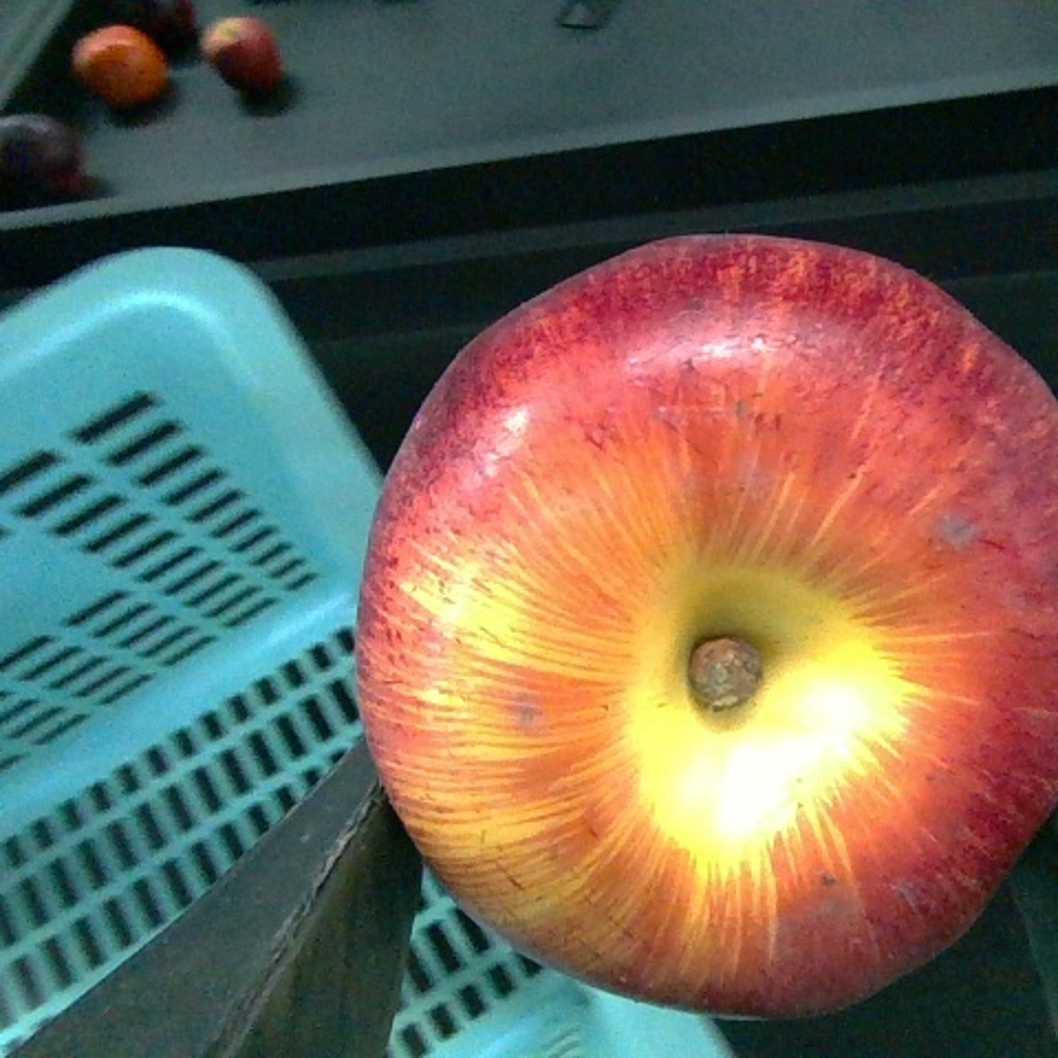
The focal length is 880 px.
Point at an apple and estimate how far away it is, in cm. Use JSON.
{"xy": [737, 618], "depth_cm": 7.4}
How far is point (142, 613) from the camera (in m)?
0.324
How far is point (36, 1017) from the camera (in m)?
0.331
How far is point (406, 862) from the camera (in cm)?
8.0
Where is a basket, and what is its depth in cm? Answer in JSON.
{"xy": [159, 479], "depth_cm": 28.0}
